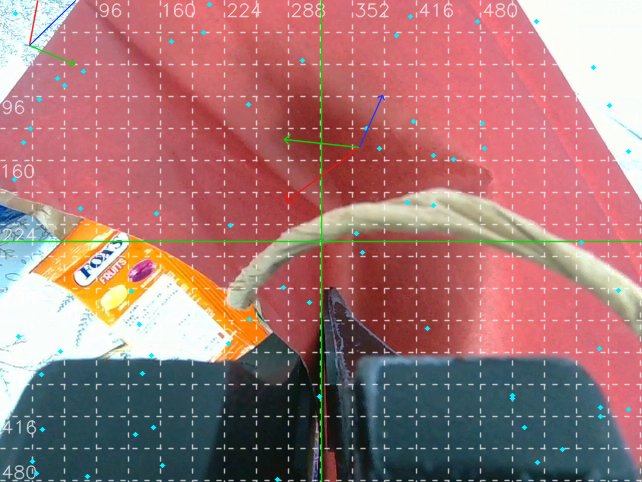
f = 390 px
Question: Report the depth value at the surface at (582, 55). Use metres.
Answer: around 0.337 m

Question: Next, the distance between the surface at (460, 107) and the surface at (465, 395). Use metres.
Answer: around 0.206 m

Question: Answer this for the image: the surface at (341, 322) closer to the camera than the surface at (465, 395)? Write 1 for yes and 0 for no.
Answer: 0

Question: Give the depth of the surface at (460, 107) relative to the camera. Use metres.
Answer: around 0.209 m

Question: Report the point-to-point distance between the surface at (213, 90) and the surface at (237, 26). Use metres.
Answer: around 0.031 m

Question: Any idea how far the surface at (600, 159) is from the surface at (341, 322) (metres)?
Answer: around 0.217 m

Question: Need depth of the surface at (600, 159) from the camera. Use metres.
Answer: around 0.232 m

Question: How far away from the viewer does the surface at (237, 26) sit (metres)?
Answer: around 0.174 m

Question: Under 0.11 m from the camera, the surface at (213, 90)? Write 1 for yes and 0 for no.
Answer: 0

